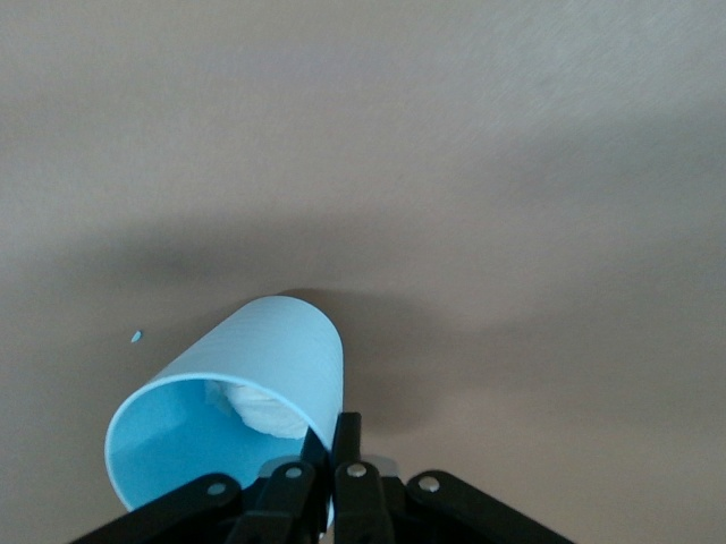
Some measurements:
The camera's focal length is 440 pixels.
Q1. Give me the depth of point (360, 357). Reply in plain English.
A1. It's 22 cm away.

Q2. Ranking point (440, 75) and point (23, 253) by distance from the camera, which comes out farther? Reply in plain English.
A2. Point (23, 253) is further away.

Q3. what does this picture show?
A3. a light blue cup lying on its side on a plain greyish-beige surface, with something white inside it and a black gripper at its rim.

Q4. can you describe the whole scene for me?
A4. a light blue cup lies tipped over on a plain greyish-beige surface, with something white and crumpled-looking inside. black gripper fingers come in from the bottom edge and meet at the cup's rim. there's also a tiny blue speck on the surface to the left of the cup, and soft shadows around it.

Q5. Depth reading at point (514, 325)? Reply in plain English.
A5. Depth: 21 cm.

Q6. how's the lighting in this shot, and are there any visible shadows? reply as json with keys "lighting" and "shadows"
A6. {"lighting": "dim and soft", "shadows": true}

